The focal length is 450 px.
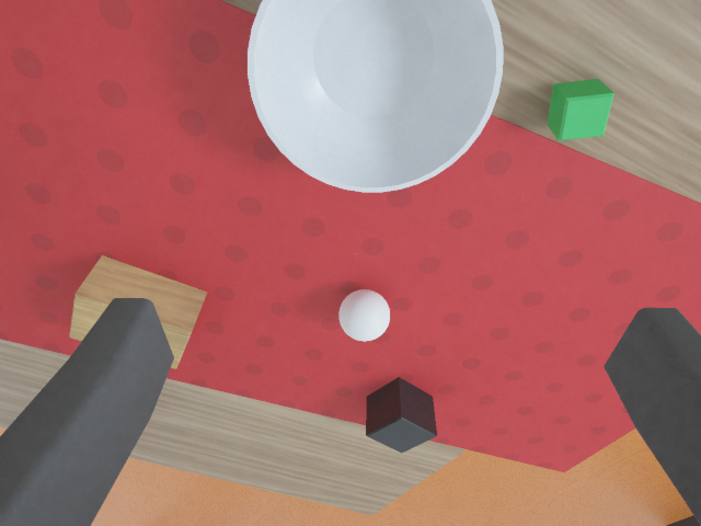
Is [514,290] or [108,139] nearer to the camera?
[108,139]

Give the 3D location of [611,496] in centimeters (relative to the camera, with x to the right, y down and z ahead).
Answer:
(129.3, 115.8, 222.3)

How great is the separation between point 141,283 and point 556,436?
452mm

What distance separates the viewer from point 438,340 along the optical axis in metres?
0.396

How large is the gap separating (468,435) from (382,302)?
0.253 meters

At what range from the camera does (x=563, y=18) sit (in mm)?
230

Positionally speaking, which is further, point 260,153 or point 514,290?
point 514,290

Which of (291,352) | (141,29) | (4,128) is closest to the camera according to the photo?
(141,29)

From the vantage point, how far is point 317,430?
50.9cm

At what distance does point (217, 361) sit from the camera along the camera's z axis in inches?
16.83

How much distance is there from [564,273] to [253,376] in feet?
0.970

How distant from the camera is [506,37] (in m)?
0.237

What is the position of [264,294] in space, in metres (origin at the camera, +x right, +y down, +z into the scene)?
(-0.070, 0.025, 0.366)

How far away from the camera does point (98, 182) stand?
302 millimetres

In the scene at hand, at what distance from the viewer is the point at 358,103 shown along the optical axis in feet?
0.841

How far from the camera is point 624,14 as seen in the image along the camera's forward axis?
8.98 inches

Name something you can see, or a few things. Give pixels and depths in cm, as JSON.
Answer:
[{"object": "block", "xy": [137, 283], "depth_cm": 34.1}, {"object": "cube", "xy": [579, 109], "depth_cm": 23.6}, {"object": "bowl", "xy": [375, 86], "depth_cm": 25.0}, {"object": "ball", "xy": [364, 315], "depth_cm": 32.9}]

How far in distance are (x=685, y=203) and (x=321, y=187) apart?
24.1 cm
